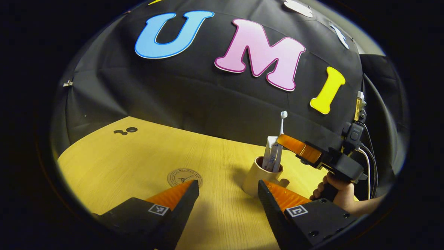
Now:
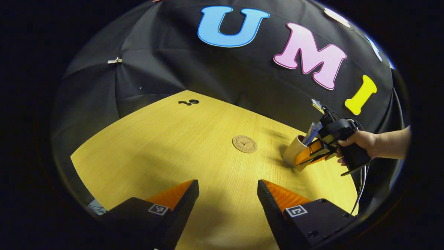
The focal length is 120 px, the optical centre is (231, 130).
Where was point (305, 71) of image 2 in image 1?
[256, 73]
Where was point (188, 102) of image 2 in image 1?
[125, 131]
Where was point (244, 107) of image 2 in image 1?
[192, 130]
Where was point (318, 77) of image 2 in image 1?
[273, 78]
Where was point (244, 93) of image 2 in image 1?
[186, 112]
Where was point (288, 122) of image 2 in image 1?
[246, 139]
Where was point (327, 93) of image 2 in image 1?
[287, 96]
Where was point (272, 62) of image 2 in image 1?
[214, 67]
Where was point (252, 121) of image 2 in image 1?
[199, 145]
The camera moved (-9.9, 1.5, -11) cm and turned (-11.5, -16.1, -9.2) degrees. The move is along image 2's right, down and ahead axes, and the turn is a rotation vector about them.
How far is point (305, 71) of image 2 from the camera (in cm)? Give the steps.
Same point in image 1: (256, 73)
Lens distortion: too large to triangulate
Depth by eye ≈ 42.4 cm
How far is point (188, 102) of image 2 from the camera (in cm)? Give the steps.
Same point in image 1: (125, 131)
Lens distortion: too large to triangulate
Depth by eye ≈ 54.5 cm
